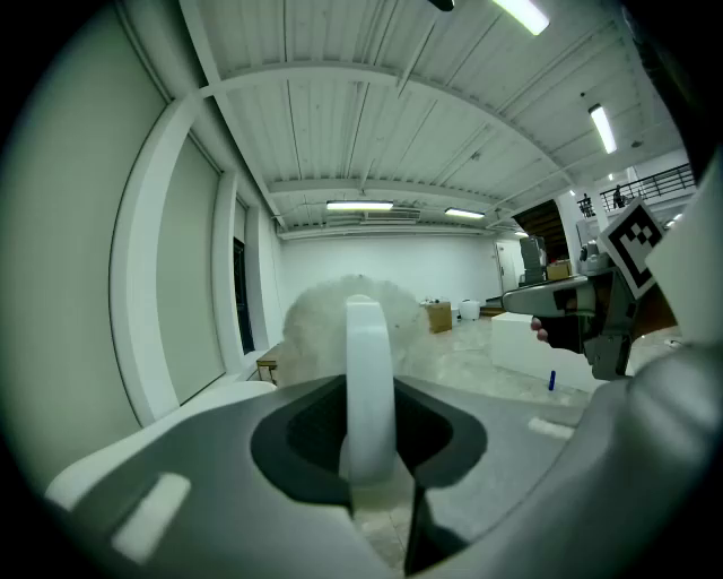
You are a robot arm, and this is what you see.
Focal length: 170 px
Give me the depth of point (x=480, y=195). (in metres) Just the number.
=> 2.763
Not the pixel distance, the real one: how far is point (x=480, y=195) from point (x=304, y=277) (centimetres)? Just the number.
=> 399.9
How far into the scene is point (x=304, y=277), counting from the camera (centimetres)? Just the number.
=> 341.8
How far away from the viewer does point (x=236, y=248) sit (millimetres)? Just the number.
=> 1895
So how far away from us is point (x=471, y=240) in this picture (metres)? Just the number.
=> 4.353
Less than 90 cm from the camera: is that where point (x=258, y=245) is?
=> No
